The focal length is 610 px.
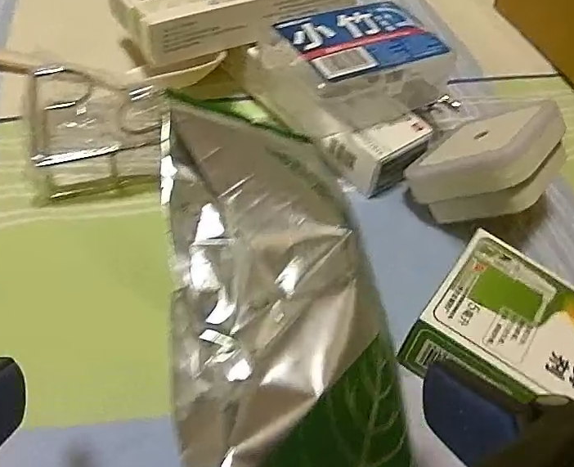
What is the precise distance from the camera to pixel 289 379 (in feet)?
0.55

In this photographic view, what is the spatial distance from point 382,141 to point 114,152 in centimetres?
12.3

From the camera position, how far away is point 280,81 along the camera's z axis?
297 mm

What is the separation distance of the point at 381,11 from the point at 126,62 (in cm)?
14.5

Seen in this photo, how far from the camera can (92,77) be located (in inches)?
12.22

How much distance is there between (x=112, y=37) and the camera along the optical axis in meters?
0.34

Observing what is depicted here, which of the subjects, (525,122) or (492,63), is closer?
(525,122)

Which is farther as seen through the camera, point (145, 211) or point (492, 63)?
point (492, 63)

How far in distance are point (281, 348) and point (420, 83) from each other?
160mm

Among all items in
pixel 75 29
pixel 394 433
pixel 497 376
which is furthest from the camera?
pixel 75 29

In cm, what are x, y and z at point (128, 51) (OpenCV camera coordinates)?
(-9.1, -10.6, 33.6)

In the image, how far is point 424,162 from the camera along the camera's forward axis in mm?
268

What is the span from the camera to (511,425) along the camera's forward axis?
0.331 feet

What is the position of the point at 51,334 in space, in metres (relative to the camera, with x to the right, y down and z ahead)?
(-0.089, 0.039, 0.217)

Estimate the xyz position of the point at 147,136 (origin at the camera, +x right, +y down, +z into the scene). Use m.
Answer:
(-0.066, -0.047, 0.285)

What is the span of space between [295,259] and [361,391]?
0.05 meters

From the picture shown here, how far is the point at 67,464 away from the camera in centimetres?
18.6

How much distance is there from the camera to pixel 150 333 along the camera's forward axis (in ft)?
0.74

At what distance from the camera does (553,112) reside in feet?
0.83

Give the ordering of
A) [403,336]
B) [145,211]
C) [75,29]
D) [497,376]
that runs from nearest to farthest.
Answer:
[497,376], [403,336], [145,211], [75,29]

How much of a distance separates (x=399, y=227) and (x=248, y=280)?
10.6 cm

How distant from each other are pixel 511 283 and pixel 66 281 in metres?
0.17

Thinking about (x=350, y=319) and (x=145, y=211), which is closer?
(x=350, y=319)
